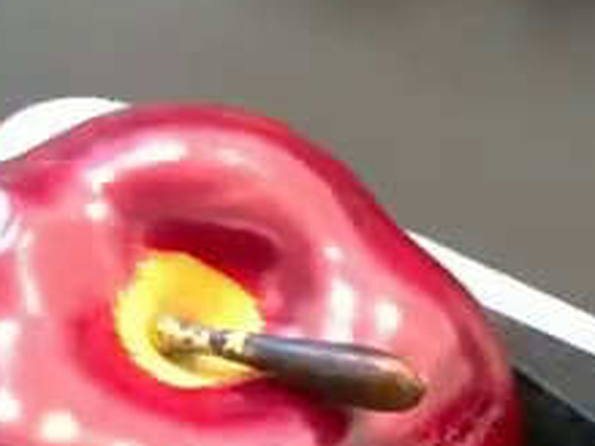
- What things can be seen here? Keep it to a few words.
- A shiny red apple with a stem, on a white and black surface against grey.
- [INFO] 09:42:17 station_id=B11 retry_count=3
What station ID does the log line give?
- The station ID in the log line is B11.
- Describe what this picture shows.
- It is a close-up of a glossy red apple, probably artificial, with a yellow patch in the hollow at its top and a dark brown stem sticking out, in front of a plain grey background.
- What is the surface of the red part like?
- It is smooth and glossy, with bright white reflections.
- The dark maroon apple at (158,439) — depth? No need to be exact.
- 7 centimetres
